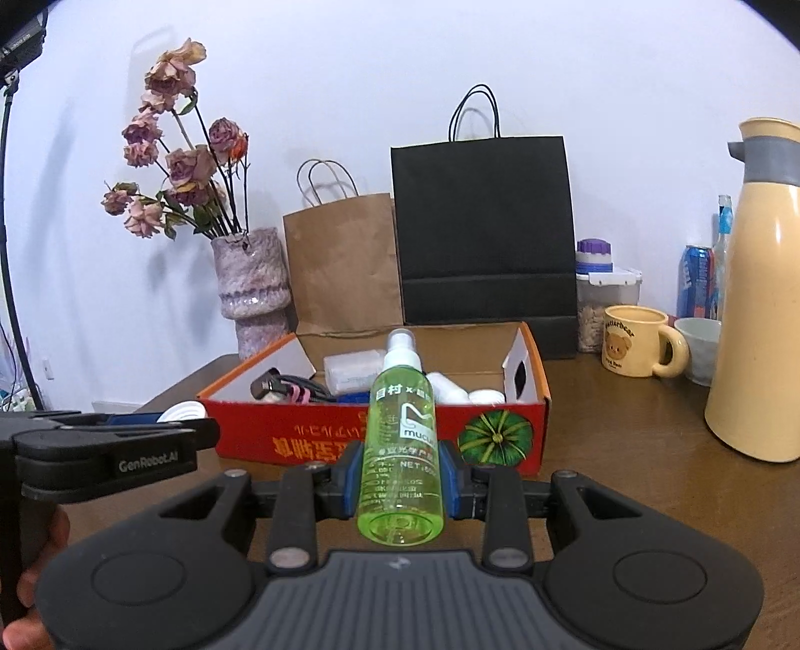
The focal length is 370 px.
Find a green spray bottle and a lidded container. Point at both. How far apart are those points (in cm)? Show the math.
Green spray bottle: pixel (400, 450), depth: about 12.8 cm
Lidded container: pixel (605, 300), depth: about 49.5 cm
Offset across the image: about 33.1 cm
Depth offset = 49.5 - 12.8 = 36.7 cm
Total distance = sqrt(offset across the image^2 + depth offset^2) = sqrt(33.1^2 + 36.7^2) = 49.4 cm
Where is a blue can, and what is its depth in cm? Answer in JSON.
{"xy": [695, 280], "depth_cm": 49.5}
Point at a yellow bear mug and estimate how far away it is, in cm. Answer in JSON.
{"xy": [635, 340], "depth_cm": 41.7}
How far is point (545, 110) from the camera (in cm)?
49.9
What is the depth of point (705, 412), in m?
0.309
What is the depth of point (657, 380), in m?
0.412
